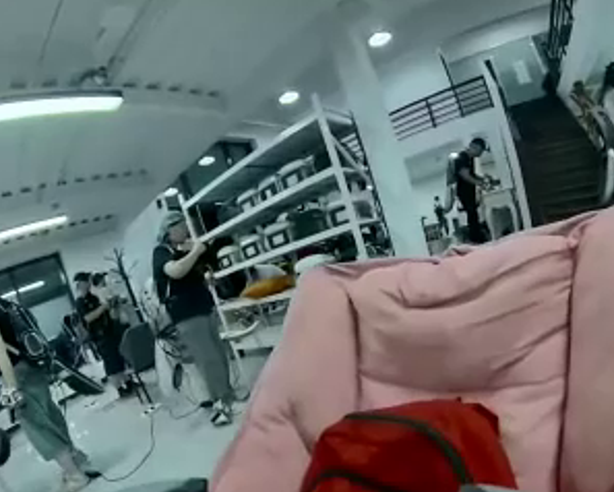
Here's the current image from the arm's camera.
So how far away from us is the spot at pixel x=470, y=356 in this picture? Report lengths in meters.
0.395 m
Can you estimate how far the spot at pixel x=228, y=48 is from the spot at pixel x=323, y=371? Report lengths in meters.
3.159 m
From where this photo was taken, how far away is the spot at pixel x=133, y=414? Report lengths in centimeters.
255.8 cm
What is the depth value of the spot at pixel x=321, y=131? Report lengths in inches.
99.9 in
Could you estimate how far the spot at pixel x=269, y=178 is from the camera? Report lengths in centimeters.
294.3 cm
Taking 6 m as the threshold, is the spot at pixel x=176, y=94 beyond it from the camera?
no
